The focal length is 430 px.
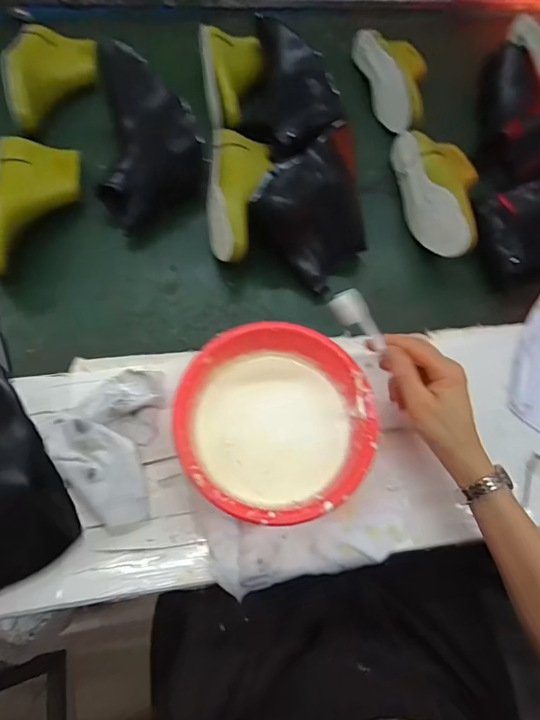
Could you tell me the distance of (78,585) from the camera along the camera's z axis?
38.8 centimetres

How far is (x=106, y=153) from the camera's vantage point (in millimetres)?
712

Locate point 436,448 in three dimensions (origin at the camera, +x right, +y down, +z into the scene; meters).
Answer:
(0.160, 0.085, 0.409)

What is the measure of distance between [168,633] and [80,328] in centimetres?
38.5

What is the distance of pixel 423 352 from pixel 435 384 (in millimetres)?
35

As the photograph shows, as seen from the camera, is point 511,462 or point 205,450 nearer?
point 205,450

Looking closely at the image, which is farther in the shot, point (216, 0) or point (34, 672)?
point (34, 672)

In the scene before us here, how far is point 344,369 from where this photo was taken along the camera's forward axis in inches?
17.10

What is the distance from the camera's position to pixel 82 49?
67.9 centimetres

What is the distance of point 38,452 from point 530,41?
3.514 ft

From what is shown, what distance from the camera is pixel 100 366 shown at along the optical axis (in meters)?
0.488

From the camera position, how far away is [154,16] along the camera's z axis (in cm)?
80.7

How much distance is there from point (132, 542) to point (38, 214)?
0.434 meters

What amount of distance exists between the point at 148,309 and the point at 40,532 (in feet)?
1.120

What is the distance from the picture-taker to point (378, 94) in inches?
29.09

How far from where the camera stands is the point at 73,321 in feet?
1.863

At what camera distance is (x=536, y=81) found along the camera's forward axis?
0.751 metres

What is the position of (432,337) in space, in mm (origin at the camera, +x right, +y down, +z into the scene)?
(205, -28, 537)

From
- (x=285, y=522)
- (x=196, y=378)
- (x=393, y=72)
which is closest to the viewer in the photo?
(x=285, y=522)

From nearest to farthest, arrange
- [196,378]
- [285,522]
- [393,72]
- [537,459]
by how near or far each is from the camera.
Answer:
[285,522], [196,378], [537,459], [393,72]

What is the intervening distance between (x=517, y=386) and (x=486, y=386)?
1.52 inches

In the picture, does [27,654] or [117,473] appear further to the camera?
[27,654]

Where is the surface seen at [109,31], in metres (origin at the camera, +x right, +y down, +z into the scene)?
(-0.300, -0.613, 0.795)
